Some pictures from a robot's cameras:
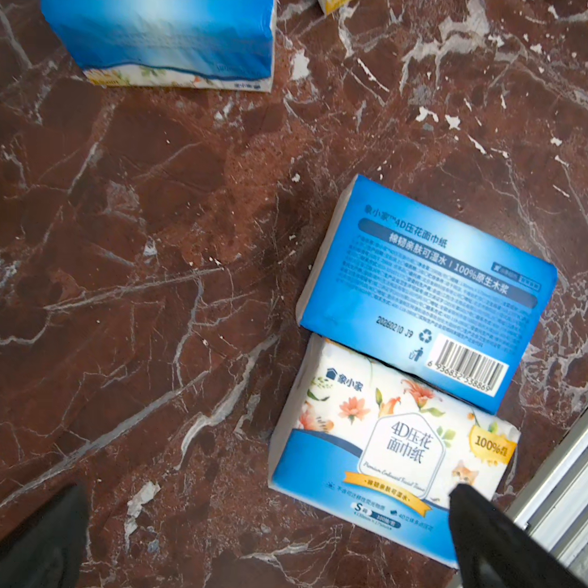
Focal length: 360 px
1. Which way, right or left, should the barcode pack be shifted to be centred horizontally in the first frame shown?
left
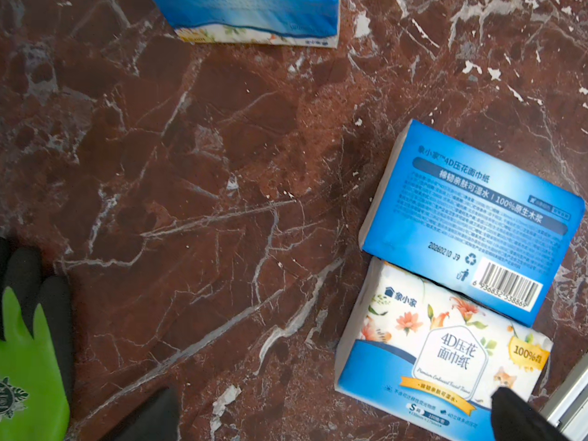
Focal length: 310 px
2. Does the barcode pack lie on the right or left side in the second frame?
right
